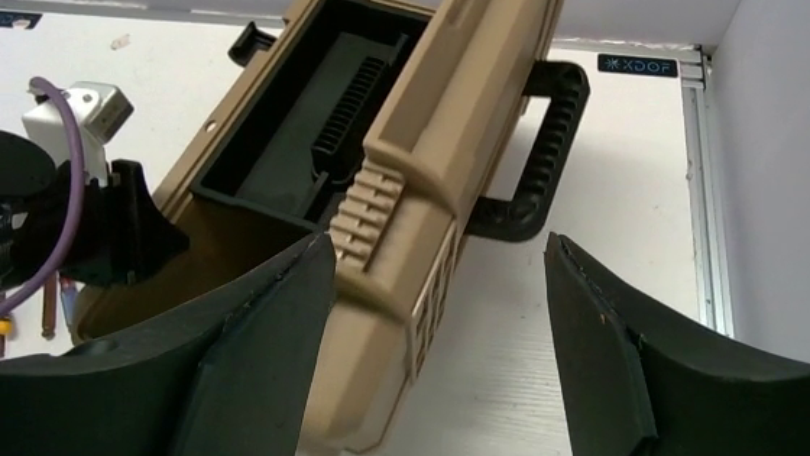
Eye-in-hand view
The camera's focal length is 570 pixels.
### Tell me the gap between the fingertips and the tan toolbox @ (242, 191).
44.3 centimetres

